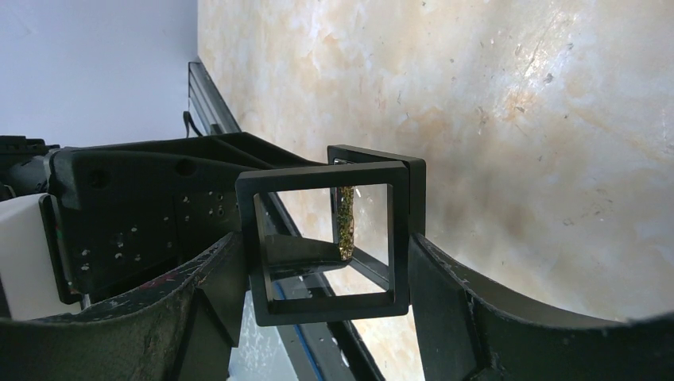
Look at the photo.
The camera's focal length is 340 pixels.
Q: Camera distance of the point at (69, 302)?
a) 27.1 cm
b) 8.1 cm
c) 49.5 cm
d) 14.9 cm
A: d)
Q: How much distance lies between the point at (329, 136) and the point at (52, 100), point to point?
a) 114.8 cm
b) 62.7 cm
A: b)
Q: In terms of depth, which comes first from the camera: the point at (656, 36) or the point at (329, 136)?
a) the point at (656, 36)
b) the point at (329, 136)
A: a)
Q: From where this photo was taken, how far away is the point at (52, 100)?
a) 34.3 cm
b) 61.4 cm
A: b)
